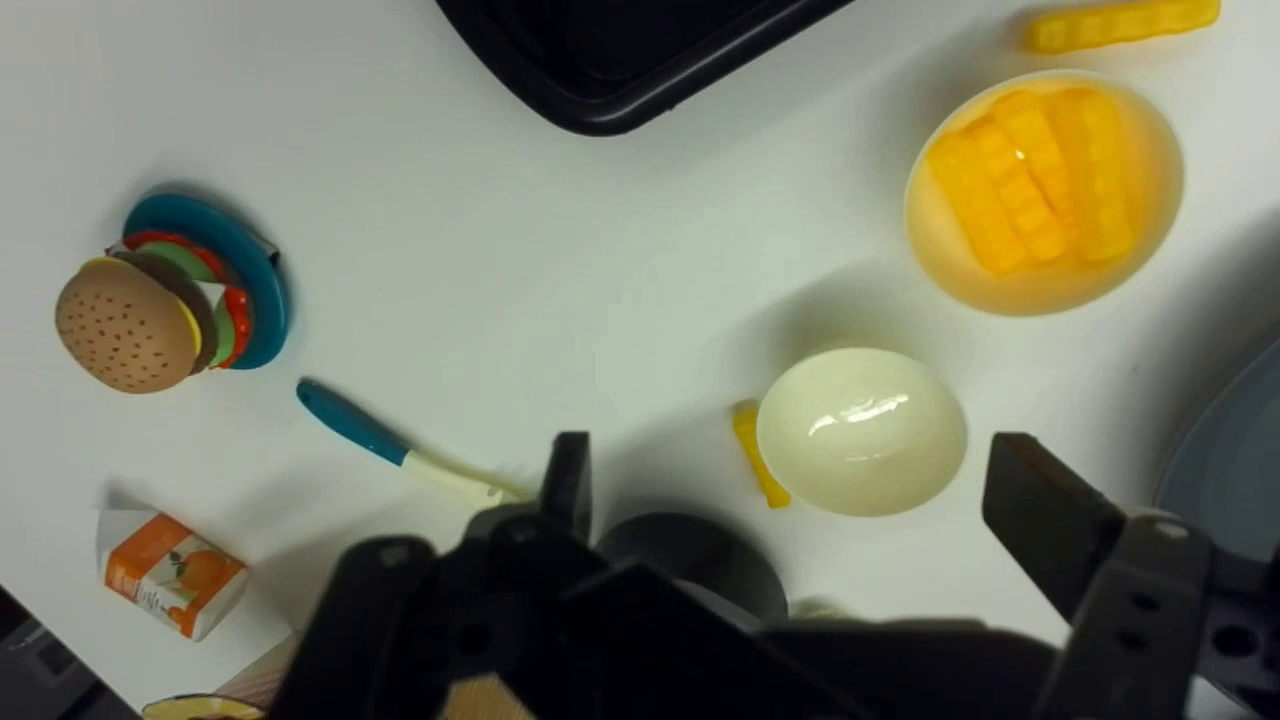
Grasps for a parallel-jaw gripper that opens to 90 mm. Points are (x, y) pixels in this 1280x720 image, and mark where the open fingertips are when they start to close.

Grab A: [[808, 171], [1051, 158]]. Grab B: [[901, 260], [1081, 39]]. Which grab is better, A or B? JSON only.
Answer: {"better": "B", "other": "finger_hits_object"}

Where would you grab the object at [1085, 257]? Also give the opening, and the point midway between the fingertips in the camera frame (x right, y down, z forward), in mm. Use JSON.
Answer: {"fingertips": [[907, 252], [1154, 95]], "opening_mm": 90, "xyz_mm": [135, -65, 262]}

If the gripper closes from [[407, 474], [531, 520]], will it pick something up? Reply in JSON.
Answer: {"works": true}

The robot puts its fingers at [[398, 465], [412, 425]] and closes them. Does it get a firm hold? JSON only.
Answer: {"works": true}

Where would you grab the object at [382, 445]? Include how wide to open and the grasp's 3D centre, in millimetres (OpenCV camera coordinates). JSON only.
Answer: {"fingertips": [[400, 482], [408, 405]], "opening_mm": 57, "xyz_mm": [-132, 46, 407]}

